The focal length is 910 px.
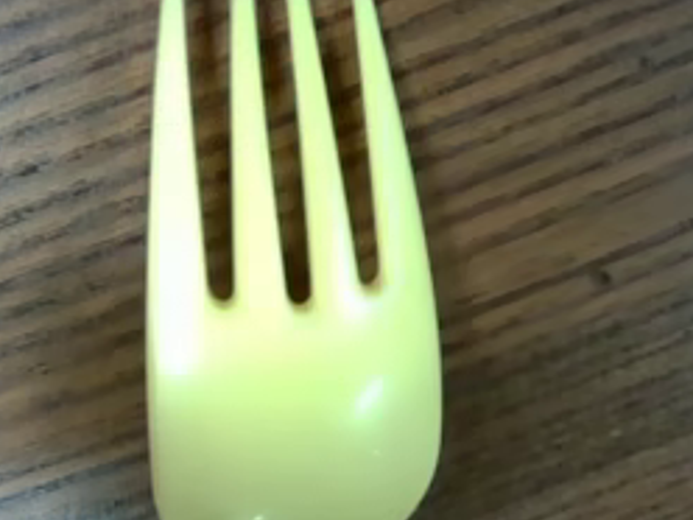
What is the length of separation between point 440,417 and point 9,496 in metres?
0.04

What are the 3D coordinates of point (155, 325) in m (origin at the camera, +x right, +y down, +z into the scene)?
(-0.017, 0.006, 0.080)

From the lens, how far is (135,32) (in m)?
0.07

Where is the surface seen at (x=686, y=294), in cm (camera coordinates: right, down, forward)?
(3.3, 0.4, 9.0)

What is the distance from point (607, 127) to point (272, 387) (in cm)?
3.8

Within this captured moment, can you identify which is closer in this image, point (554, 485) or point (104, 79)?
point (104, 79)

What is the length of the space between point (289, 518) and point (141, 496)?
16mm

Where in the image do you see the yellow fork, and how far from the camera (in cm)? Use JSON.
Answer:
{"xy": [294, 367], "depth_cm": 8.2}

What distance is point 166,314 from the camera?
0.08m

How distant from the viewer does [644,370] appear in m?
0.09

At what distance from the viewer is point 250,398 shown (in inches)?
3.21

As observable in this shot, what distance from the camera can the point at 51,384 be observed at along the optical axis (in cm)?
8.4

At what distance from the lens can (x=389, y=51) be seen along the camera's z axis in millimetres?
78

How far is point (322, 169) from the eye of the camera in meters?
0.08

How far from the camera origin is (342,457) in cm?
8.4
